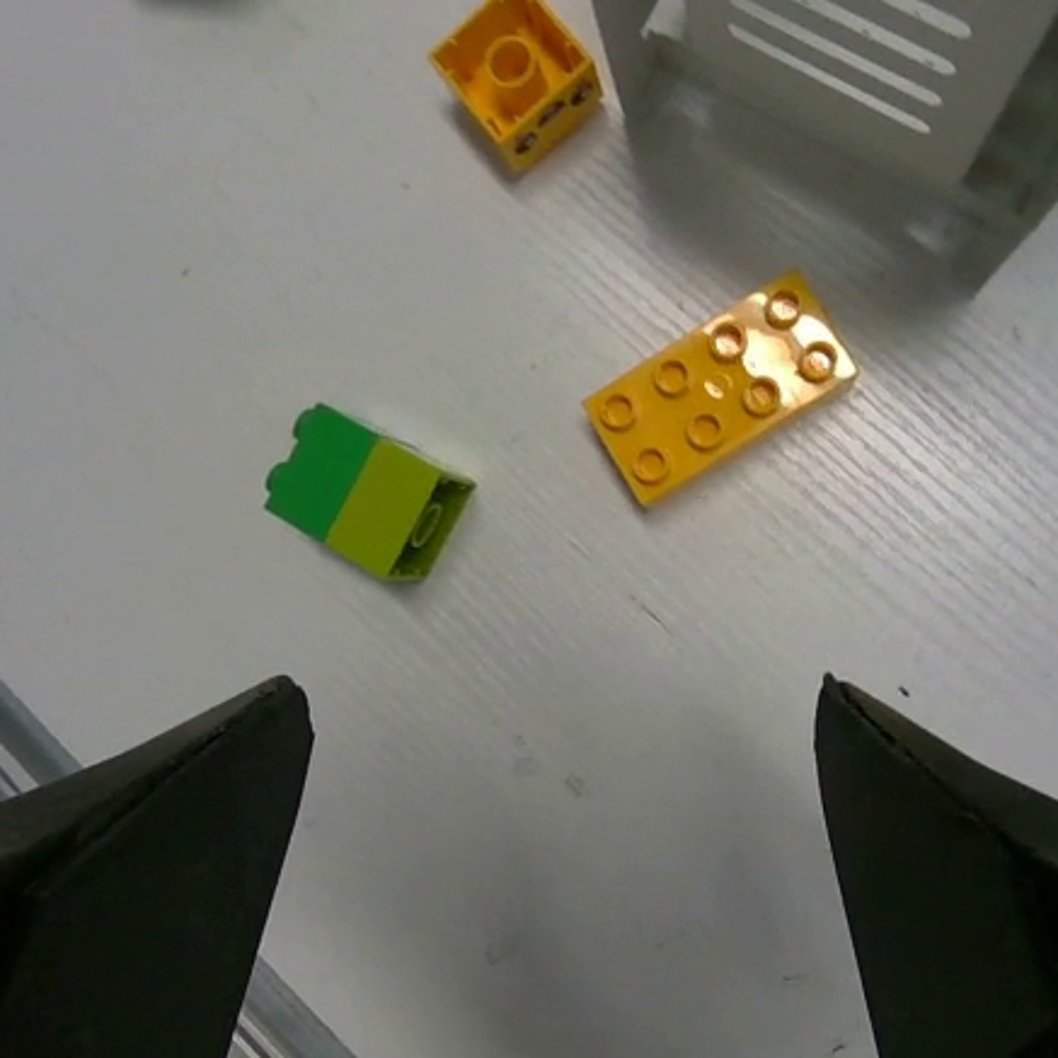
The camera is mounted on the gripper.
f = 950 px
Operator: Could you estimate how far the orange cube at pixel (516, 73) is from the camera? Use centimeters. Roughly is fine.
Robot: Its depth is about 25 centimeters.
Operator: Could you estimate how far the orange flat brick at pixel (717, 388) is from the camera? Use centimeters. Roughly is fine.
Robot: Its depth is about 24 centimeters.
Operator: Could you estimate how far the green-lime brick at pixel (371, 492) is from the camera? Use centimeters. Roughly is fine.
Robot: Its depth is about 24 centimeters.
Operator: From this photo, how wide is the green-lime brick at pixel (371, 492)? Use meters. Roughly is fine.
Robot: It measures about 0.03 meters.
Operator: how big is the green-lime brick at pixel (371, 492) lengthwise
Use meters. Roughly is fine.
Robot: Around 0.05 meters long.
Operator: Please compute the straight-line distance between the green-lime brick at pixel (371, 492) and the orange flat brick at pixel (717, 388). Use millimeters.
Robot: Roughly 92 millimeters.
